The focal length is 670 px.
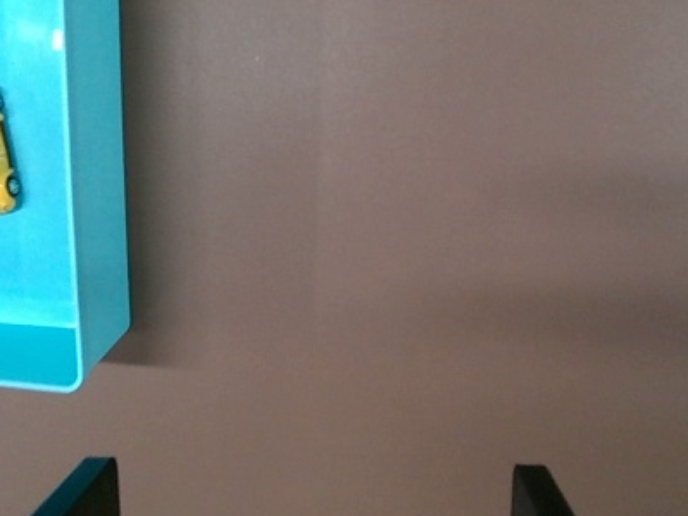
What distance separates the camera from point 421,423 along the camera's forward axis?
1.853 feet

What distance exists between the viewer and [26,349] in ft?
1.789

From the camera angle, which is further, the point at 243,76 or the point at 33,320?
the point at 33,320

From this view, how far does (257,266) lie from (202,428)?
15.9 centimetres

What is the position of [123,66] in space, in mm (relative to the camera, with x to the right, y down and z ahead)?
(-174, -151, 528)

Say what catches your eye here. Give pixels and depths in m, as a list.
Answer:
- bin (97, 173): 0.496 m

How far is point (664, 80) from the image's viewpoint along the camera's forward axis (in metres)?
0.478

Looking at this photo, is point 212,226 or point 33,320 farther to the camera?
point 33,320

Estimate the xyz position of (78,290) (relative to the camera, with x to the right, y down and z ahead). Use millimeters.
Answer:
(-187, 23, 474)

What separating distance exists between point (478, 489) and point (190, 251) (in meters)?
0.317

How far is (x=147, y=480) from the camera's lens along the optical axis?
2.009 ft

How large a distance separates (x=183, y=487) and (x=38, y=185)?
0.294 m

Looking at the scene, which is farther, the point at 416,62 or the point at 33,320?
the point at 33,320

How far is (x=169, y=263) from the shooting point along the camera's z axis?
0.561 metres

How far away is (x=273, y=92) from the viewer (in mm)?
517

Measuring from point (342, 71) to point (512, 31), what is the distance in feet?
0.424

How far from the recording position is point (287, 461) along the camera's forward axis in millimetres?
589

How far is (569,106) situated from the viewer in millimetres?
491
